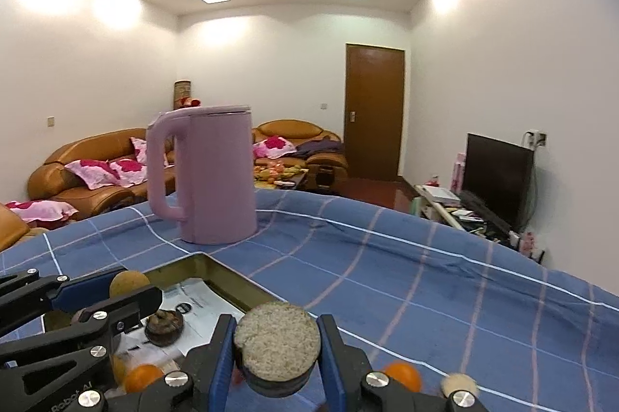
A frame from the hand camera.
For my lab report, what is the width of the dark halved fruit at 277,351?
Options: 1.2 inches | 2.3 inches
1.2 inches

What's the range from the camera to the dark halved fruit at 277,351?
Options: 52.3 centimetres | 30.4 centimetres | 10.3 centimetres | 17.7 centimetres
10.3 centimetres

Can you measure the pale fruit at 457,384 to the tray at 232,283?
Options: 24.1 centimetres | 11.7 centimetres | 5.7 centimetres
24.1 centimetres

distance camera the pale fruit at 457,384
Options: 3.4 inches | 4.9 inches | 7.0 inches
7.0 inches

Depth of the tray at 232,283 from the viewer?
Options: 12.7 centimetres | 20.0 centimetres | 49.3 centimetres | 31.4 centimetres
31.4 centimetres

